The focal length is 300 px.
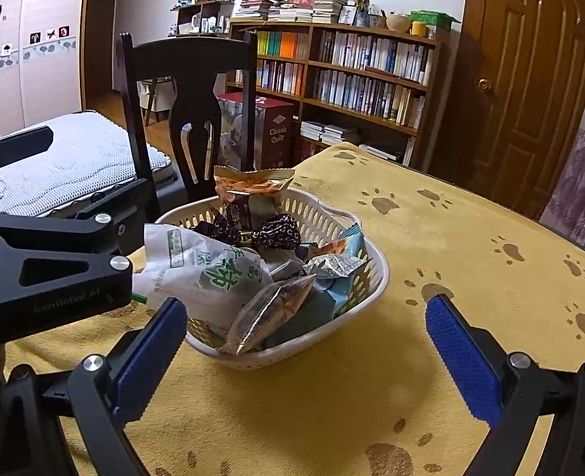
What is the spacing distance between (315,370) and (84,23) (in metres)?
4.195

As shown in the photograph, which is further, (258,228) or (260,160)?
(260,160)

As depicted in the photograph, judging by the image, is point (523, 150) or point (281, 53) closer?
point (523, 150)

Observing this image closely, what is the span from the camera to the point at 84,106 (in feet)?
9.210

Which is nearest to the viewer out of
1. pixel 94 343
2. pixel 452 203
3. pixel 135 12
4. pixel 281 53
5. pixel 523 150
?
pixel 94 343

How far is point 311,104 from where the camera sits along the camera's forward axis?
1.871 m

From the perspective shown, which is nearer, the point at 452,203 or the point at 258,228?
the point at 258,228

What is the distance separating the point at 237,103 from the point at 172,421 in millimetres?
1923

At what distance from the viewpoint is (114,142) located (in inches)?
56.85

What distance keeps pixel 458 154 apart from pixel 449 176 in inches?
6.00

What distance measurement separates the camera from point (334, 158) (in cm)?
51.9

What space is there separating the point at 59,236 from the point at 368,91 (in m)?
1.803

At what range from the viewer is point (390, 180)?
486 millimetres

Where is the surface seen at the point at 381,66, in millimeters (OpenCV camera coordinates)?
(504, -969, 1453)

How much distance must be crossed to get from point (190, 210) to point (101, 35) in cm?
576.6

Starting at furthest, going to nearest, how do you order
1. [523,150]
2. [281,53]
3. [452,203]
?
[281,53] > [523,150] > [452,203]

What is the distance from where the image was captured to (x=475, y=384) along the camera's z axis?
0.231ft

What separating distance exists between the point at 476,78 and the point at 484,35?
0.876 ft

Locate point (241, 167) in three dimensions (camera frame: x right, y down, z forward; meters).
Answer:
(-0.162, -0.221, 0.923)

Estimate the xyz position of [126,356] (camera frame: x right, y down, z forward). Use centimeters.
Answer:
(-4.9, 3.6, 7.4)

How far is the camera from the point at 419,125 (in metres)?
1.419

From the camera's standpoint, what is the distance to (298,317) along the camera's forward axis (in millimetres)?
192

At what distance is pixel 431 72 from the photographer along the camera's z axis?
1264 mm
